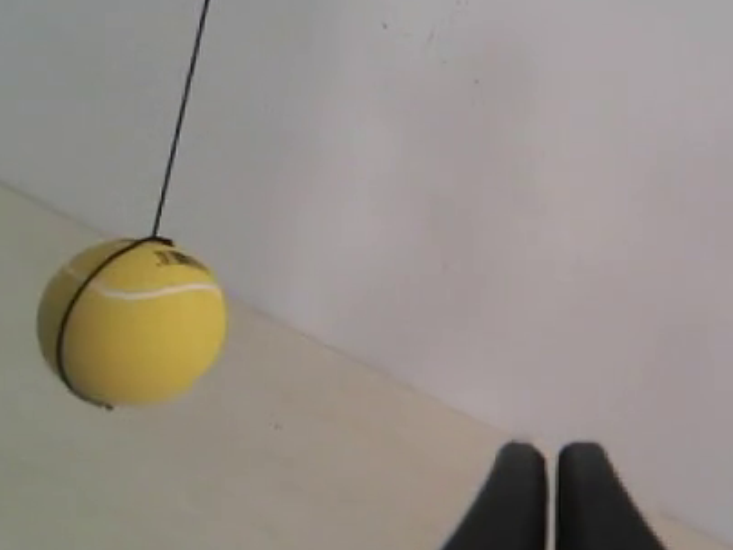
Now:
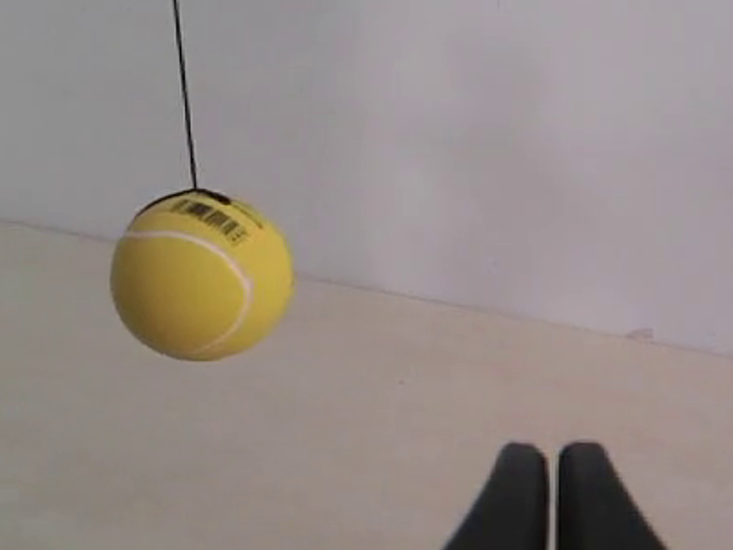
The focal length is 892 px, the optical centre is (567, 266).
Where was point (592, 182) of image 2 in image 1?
[521, 280]
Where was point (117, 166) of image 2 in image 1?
[47, 123]
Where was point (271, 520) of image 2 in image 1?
[113, 549]
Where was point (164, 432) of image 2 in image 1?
[22, 424]
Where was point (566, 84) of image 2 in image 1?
[523, 183]
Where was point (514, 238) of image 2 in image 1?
[431, 310]
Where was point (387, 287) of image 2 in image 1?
[290, 321]
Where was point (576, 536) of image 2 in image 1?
on the gripper
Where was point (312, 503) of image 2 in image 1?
[160, 541]
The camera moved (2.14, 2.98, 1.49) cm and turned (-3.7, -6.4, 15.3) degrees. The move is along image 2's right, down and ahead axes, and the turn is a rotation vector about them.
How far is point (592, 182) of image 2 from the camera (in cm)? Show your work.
In image 1: (521, 280)
Lens distortion: small
Corrected for the turn = (521, 280) rotated by (3.7, 6.4, -15.3) degrees = (617, 221)
Disparity in y = 221 − 182 = 39 px
Pixels from centre = 221 − 266 = -45 px
Depth = (focal length × move down − pixels from centre × move ahead) / disparity = (892 × 2.98 − (-45) × 1.49) / 39 = (2658.16 − (-67.05)) / 39 = 2725.21 / 39 = 69.9 cm
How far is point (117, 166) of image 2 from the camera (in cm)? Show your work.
In image 1: (47, 123)
Lens distortion: small
Corrected for the turn = (47, 123) rotated by (3.7, 6.4, -15.3) degrees = (144, 197)
Disparity in y = 197 − 166 = 31 px
Pixels from centre = 197 − 266 = -69 px
Depth = (focal length × move down − pixels from centre × move ahead) / disparity = (892 × 2.98 − (-69) × 1.49) / 31 = (2658.16 − (-102.81)) / 31 = 2760.97 / 31 = 89.1 cm
